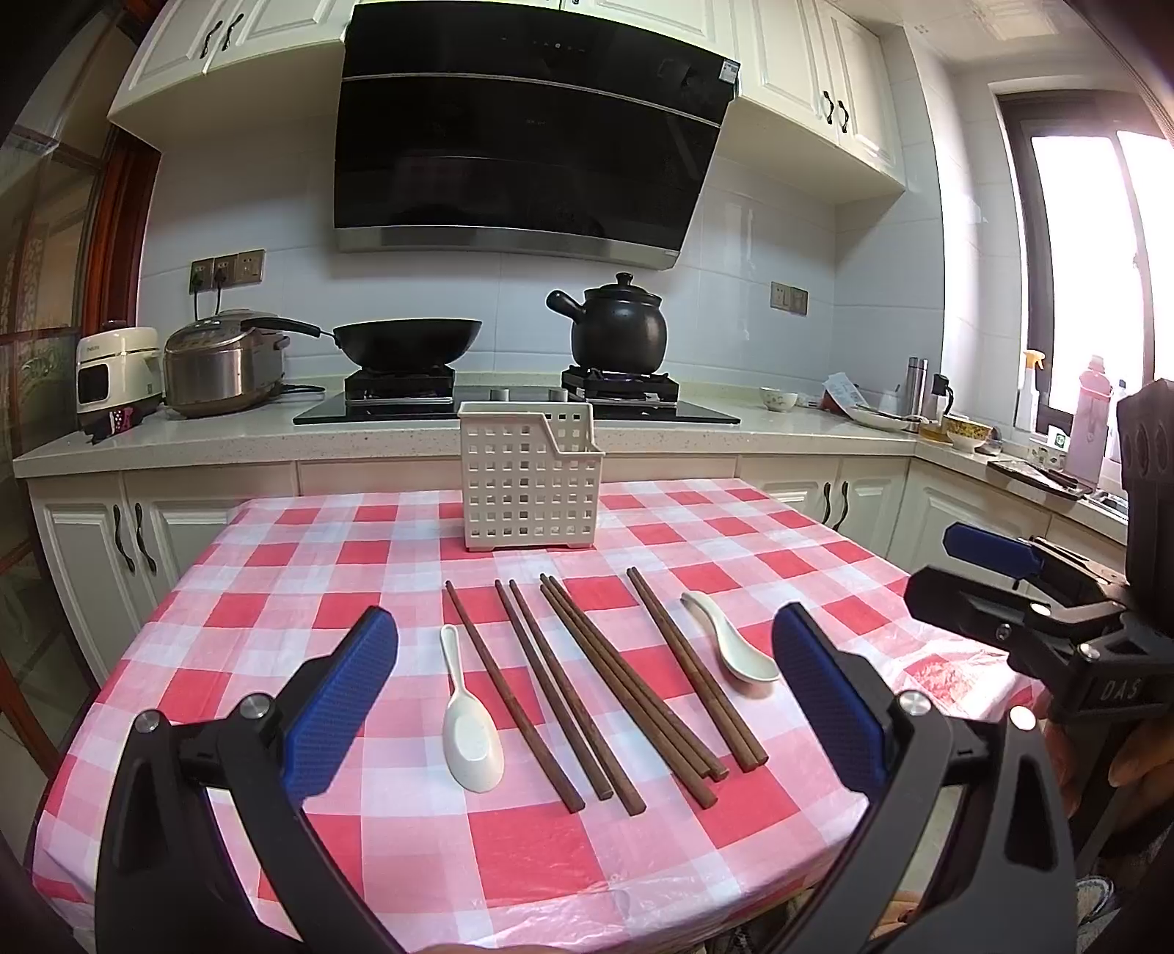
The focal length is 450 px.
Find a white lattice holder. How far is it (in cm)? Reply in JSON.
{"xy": [532, 461], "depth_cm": 44.7}
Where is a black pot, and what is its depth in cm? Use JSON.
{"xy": [617, 332], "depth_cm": 88.0}
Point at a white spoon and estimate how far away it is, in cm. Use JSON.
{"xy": [470, 737], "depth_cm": 21.2}
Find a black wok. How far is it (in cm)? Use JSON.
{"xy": [397, 346], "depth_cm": 73.7}
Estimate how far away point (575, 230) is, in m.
1.01
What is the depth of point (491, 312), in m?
1.13
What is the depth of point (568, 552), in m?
0.48
